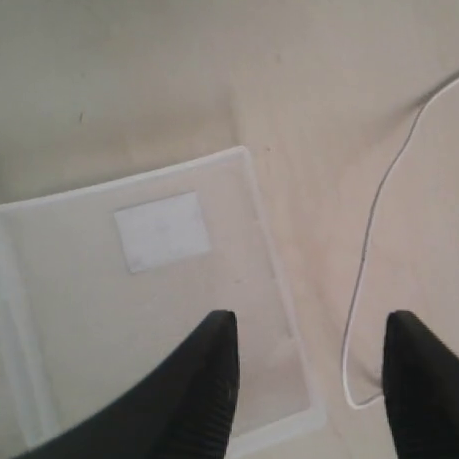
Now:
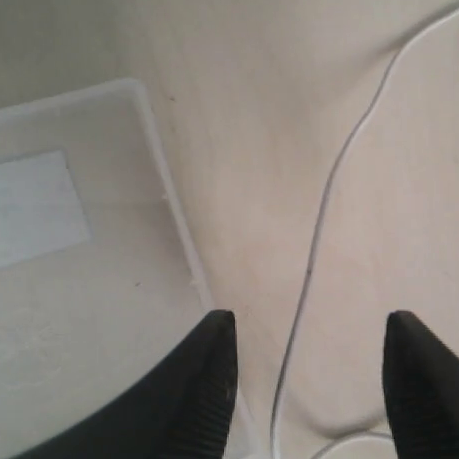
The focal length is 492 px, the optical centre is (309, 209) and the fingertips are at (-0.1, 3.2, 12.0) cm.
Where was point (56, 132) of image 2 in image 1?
[192, 180]
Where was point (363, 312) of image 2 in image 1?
[404, 296]
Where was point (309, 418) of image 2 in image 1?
[365, 370]
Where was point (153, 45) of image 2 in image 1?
[254, 116]
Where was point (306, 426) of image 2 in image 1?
[364, 376]
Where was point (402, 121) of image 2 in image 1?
[428, 156]
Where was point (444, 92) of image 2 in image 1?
out of view
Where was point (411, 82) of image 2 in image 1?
[434, 127]
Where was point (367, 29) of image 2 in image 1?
[400, 92]
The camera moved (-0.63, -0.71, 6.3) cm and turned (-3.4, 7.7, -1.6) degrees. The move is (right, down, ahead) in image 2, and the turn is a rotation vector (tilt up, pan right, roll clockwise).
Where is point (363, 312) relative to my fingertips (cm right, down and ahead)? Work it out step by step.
Match in image 1: (404, 296)
Lens distortion: small
With the camera's turn undone = (404, 296) rotated by (3.4, -7.7, 1.6) degrees = (334, 267)
Shift in y = 267 − 312 = -45 px
Pixels from centre = 267 − 209 = 58 px
Depth = (focal length × move down − pixels from centre × move ahead) / shift = (492 × (-0.71) − 58 × 6.3) / (-45) = (-349.32 − 365.4) / (-45) = -714.72 / (-45) = 15.9 cm
Right of the camera = (x − centre x) × depth / focal length = (363 − 309) × 15.9 / 492 = 1.7 cm
Down from the camera = (y − centre y) × depth / focal length = (312 − 209) × 15.9 / 492 = 3.3 cm
From the fingertips = (right, down, depth) − fingertips = (1.7, 3.3, 15.9) − (-0.1, 3.2, 12.0) = (1.8, 0.1, 3.9) cm
Would the fingertips close on that exact spot? no
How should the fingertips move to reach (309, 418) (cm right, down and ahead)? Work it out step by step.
Match in image 1: (365, 370)
Lens distortion: small
With the camera's turn undone = (365, 370) rotated by (3.4, -7.7, 1.6) degrees = (294, 338)
Shift in y = 338 − 418 = -80 px
Pixels from centre = 338 − 209 = 129 px
Depth = (focal length × move down − pixels from centre × move ahead) / shift = (492 × (-0.71) − 129 × 6.3) / (-80) = (-349.32 − 812.7) / (-80) = -1162.02 / (-80) = 14.5 cm
Right of the camera = (x − centre x) × depth / focal length = (309 − 309) × 14.5 / 492 = 0.0 cm
Down from the camera = (y − centre y) × depth / focal length = (418 − 209) × 14.5 / 492 = 6.2 cm
From the fingertips = (right, down, depth) − fingertips = (0.0, 6.2, 14.5) − (-0.1, 3.2, 12.0) = (0.1, 3.0, 2.5) cm
Would the fingertips close on that exact spot? no
